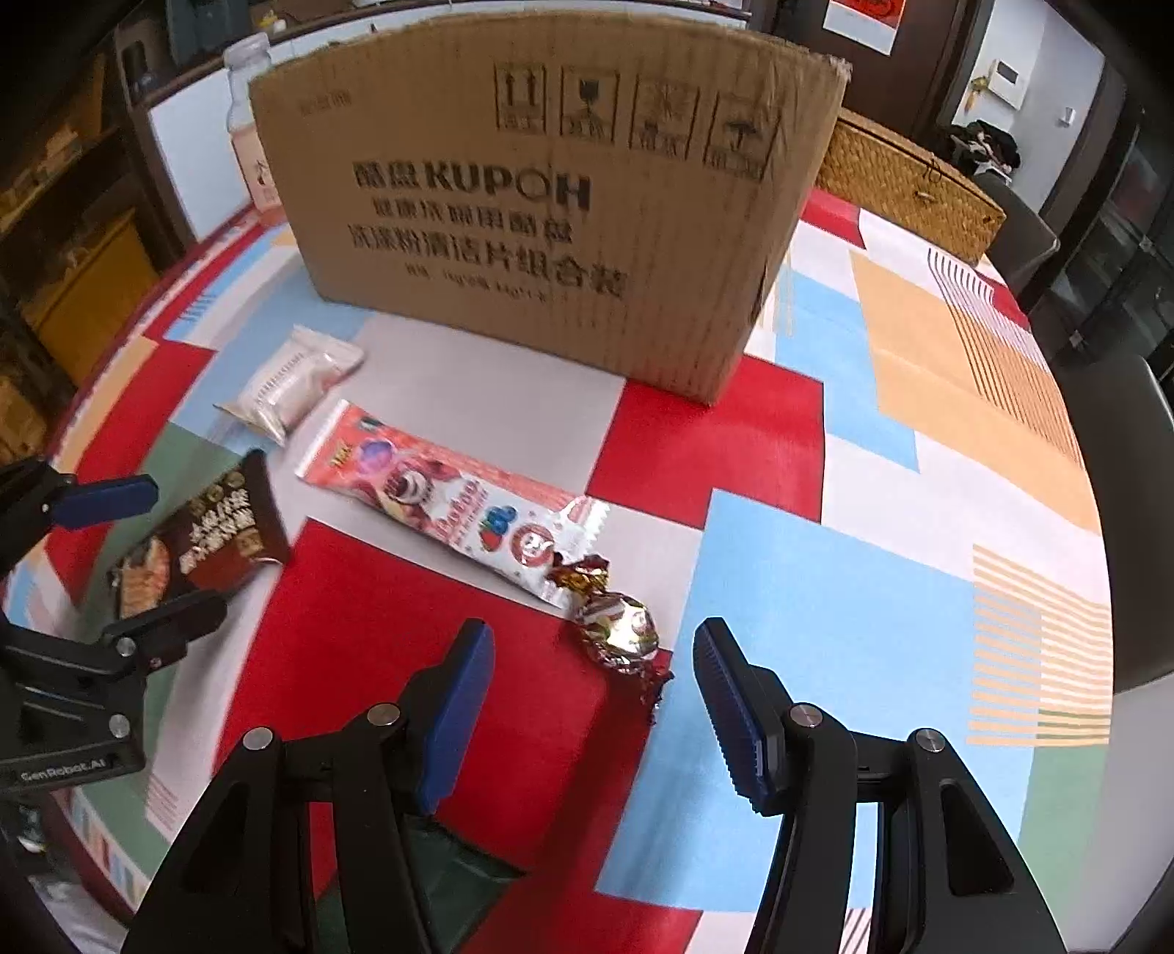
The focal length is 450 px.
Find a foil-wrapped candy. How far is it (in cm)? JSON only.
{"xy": [617, 627], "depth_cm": 13.4}
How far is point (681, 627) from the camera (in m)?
0.150
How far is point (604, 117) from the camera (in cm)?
9.1
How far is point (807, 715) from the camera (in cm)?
7.5
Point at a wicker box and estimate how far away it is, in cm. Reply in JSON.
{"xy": [874, 166], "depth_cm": 29.3}
